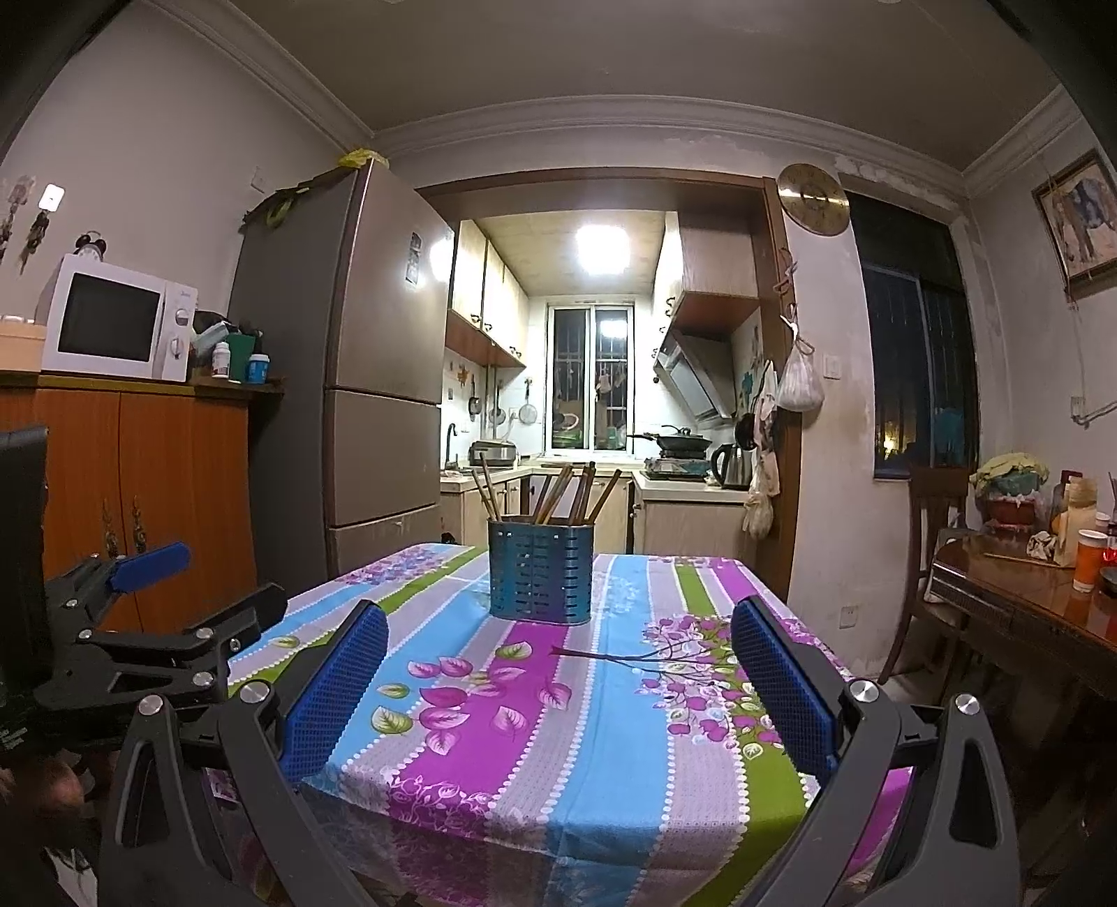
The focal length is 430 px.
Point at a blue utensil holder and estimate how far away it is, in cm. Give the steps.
Location: (541, 568)
Edge pixels: (490, 568), (591, 572)
Size in the image = sqrt((591 - 490)**2 + (572 - 568)**2) = 101 px
Real size ~ 14.0 cm
Depth = focal length * real size / size in the image = 430 * 14.0 / 101 = 59.6 cm
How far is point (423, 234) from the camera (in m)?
1.220
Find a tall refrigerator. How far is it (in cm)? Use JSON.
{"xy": [343, 294], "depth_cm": 93.0}
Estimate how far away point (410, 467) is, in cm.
129.4
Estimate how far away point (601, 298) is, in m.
3.656
